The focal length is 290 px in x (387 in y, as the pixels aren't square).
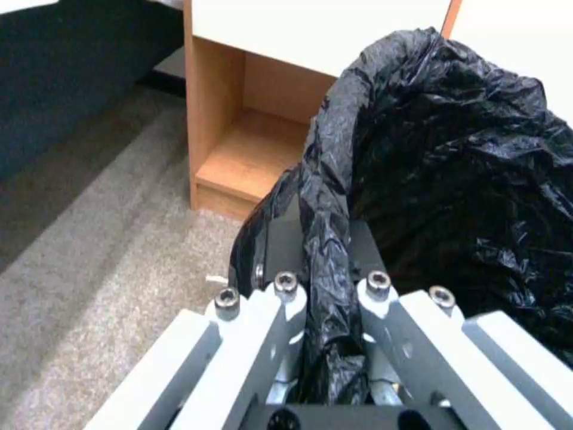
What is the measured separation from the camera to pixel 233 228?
2.022ft

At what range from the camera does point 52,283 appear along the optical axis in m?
0.476

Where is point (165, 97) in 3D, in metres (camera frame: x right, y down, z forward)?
(-0.388, -0.282, 0.928)

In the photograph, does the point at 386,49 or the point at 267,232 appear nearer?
the point at 267,232

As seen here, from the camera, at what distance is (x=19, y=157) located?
343 millimetres

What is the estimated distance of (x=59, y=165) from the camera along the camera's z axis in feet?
2.144

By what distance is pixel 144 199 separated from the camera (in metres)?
0.631

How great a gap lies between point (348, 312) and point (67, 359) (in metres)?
0.480

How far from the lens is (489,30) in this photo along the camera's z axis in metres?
0.392

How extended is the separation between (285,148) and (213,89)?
0.673 feet

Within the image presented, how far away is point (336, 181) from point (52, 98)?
1.384ft

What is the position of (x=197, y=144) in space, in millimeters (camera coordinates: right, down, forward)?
(-175, -104, 571)

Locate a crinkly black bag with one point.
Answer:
[454,167]

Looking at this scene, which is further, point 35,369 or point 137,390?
point 35,369

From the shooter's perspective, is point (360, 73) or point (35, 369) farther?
point (35, 369)

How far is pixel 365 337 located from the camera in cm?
8.9

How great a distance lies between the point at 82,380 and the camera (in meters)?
0.396

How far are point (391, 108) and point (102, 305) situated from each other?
494 millimetres
